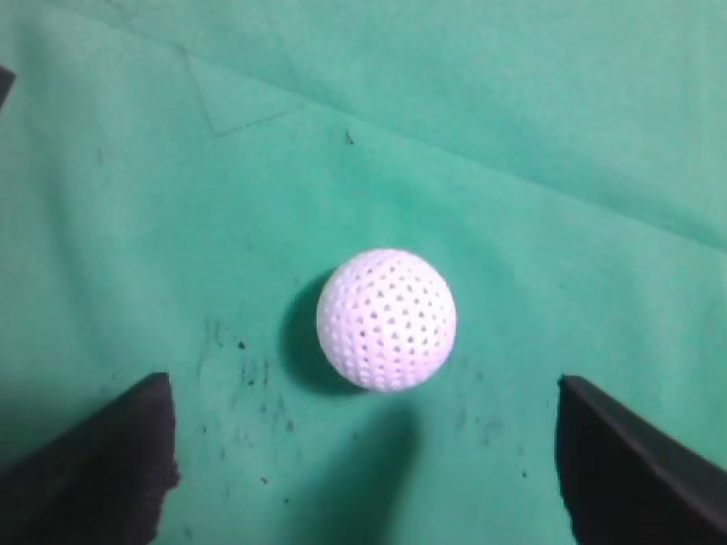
Check whether the ball @ column 387, row 312 sits less than 1 cm away from the jaw tips. Return a boolean.

false

